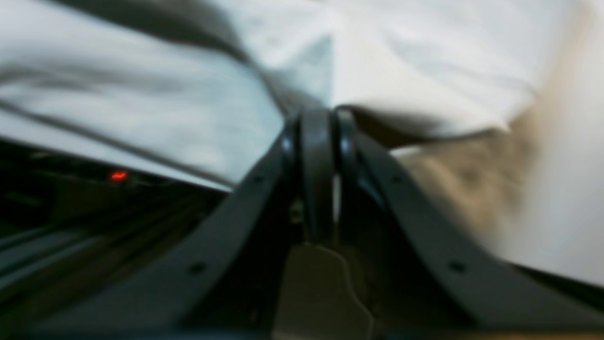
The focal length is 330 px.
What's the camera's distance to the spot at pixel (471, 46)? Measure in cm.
18.8
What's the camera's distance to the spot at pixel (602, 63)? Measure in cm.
21.6
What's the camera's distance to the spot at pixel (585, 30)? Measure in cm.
21.3
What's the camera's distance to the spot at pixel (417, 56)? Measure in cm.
18.6
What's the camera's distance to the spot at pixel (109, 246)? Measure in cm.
33.4
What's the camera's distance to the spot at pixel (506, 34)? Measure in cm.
19.7
